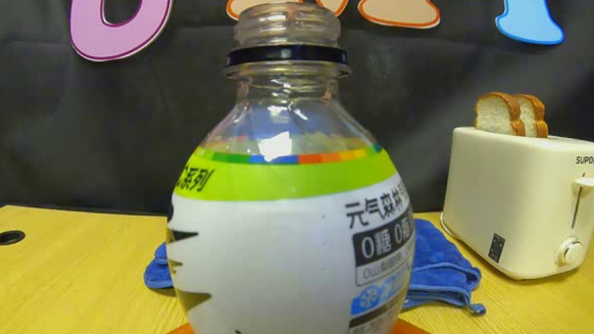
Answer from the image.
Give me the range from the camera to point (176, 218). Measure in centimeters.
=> 7.5 cm
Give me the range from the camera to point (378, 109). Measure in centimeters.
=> 55.3 cm
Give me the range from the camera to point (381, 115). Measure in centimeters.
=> 55.6 cm
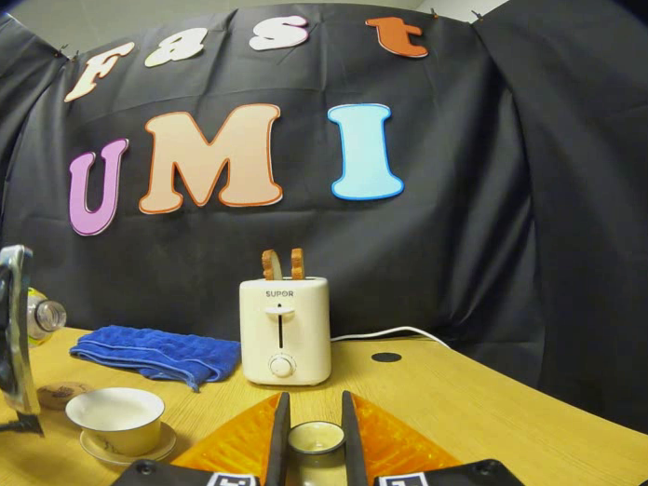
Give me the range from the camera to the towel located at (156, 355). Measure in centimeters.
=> 40.9 cm
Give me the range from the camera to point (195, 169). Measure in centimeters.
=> 69.4 cm
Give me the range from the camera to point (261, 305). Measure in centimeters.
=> 39.1 cm
